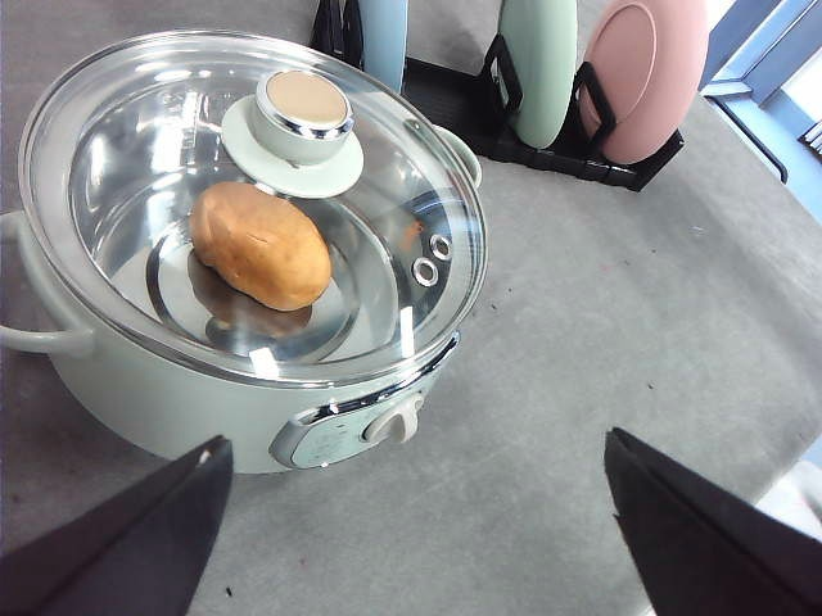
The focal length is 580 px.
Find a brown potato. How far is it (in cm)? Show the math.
Position in the image: (266, 249)
Edge pixels: (194, 206), (328, 283)
Size in pixels = √((328 − 194)² + (283 − 206)²) = 155 px
Real size ≈ 9.0 cm
Distance = focal length × real size / size in pixels = 580 × 9.0 / 155 = 33.7 cm
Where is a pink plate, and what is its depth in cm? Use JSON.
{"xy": [646, 51], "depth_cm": 58.9}
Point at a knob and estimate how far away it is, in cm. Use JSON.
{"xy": [394, 424], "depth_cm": 31.9}
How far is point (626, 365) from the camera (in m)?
0.55
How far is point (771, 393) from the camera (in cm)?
61.1
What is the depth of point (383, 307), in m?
0.42
